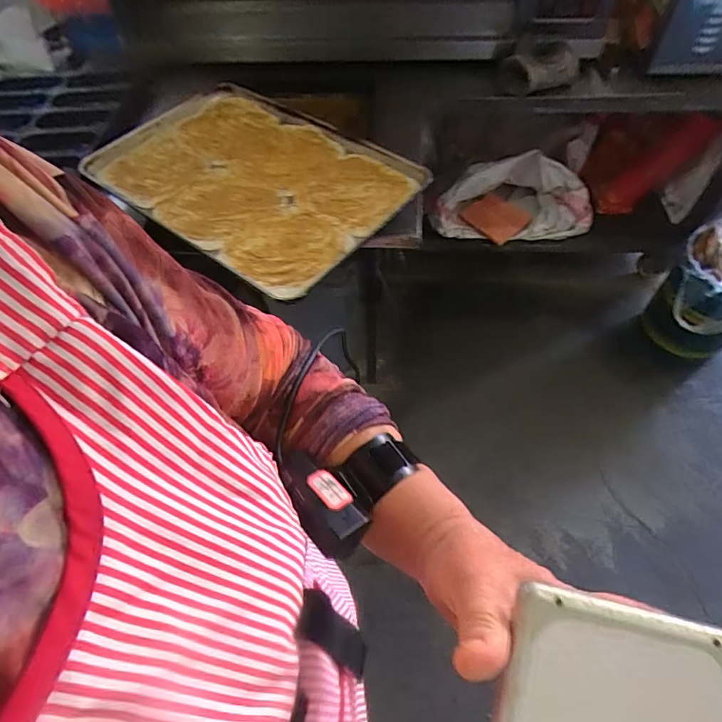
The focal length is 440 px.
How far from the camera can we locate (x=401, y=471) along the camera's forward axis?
0.971 feet

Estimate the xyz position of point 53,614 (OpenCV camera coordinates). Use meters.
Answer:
(-0.103, 0.085, 0.148)

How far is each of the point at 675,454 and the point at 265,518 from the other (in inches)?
58.78

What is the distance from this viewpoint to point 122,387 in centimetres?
17.8

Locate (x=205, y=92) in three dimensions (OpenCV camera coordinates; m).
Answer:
(-0.370, -0.638, 1.048)

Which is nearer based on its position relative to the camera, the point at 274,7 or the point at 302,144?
the point at 302,144

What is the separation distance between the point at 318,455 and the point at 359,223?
569 mm

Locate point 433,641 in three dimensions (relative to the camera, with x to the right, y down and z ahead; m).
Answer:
(0.185, 0.709, 1.114)

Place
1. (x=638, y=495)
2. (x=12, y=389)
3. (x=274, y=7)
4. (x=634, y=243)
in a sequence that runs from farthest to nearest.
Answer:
(x=634, y=243) → (x=638, y=495) → (x=274, y=7) → (x=12, y=389)

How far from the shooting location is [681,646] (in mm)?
200

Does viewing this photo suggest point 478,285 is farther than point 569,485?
Yes

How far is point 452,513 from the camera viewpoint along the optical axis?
0.275 m

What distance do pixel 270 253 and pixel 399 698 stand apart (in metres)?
1.081

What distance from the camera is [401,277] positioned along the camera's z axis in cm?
175.9

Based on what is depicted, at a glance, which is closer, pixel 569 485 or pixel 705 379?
pixel 569 485

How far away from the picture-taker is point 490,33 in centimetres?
120.9

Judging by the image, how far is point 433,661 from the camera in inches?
43.07

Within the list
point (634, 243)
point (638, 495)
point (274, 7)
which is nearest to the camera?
point (274, 7)

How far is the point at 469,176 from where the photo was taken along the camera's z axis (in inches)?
60.21

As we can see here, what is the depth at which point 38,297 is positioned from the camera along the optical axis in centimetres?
16.2

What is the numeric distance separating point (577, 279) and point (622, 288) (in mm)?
161

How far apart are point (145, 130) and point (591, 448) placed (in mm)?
1485

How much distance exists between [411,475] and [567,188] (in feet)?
5.158
